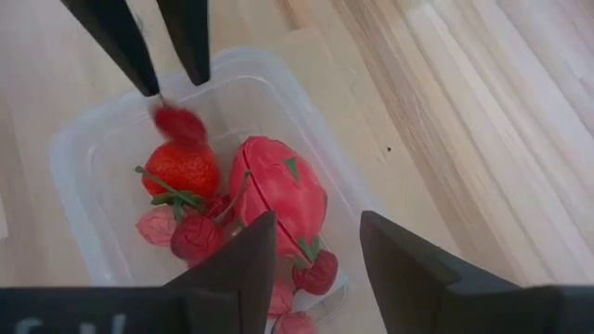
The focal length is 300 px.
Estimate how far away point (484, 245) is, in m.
0.198
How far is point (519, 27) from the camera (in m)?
0.253
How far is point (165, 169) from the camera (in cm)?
15.6
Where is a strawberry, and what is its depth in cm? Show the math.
Pixel: (314, 278)
Endpoints: (297, 287), (337, 262)
Size in the image = √((337 - 297)² + (287 - 262)²) = 47 px
Physical size ≈ 2.5 cm
Depth = focal length × physical size / size in the image = 300 × 2.5 / 47 = 16.0 cm
